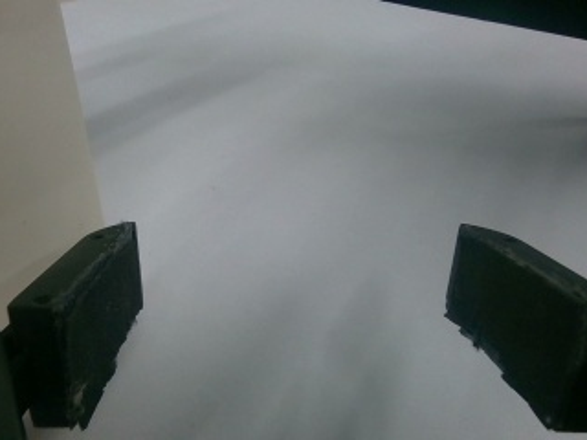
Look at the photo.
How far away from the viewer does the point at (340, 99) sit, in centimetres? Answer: It's 29.7 centimetres away.
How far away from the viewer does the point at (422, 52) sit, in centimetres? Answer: It's 39.4 centimetres away.
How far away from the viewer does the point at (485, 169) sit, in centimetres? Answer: It's 24.6 centimetres away.
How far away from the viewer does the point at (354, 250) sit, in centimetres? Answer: It's 18.2 centimetres away.
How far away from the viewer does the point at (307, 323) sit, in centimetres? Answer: It's 15.0 centimetres away.
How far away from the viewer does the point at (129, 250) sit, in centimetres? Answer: It's 7.7 centimetres away.
